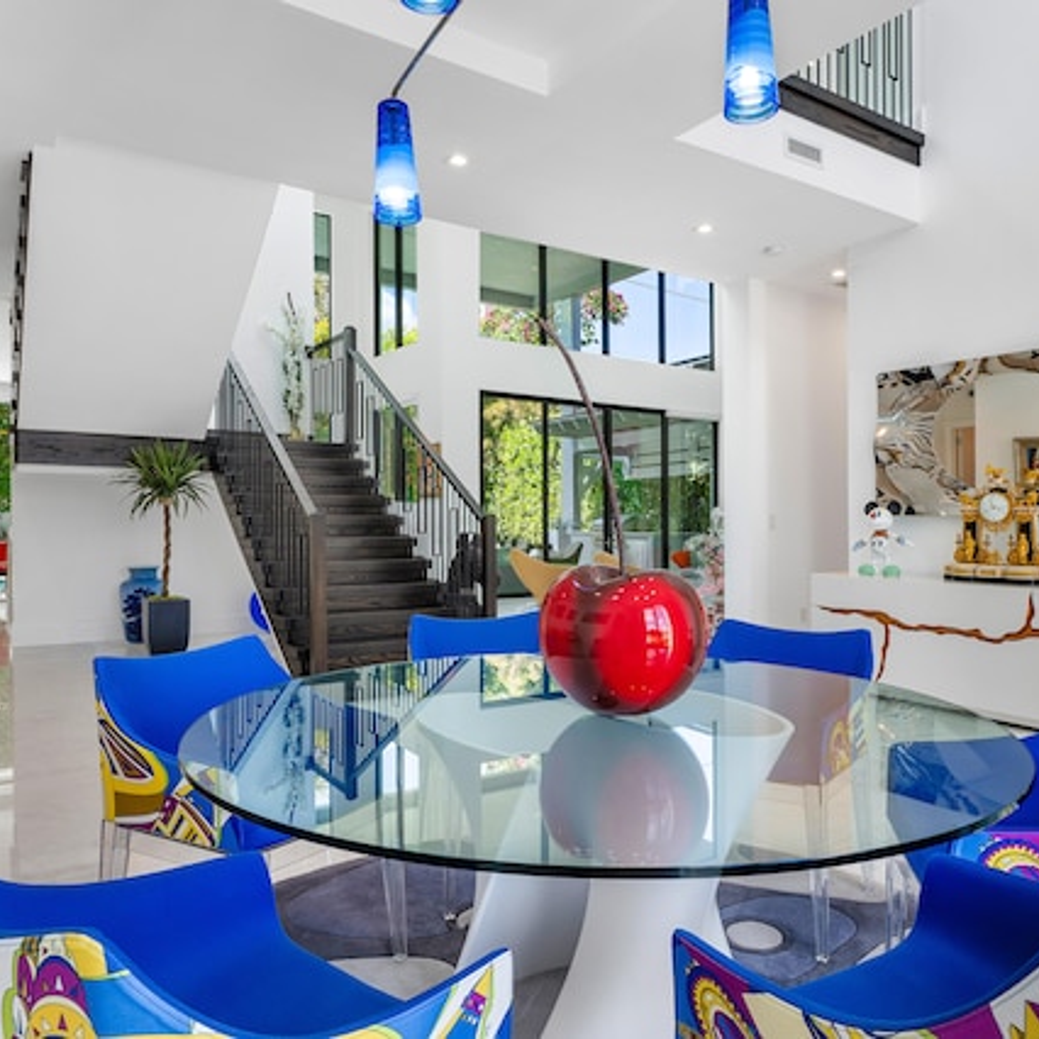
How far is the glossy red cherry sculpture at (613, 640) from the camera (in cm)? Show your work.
Opposite edges: (538, 639), (709, 639)
Real size: about 31.2 cm
Size in the image = 709 - 538 = 171 px
Focal length: about 900 px
Depth = focal length * real size / size in the image = 900 * 31.2 / 171 = 164.2 cm
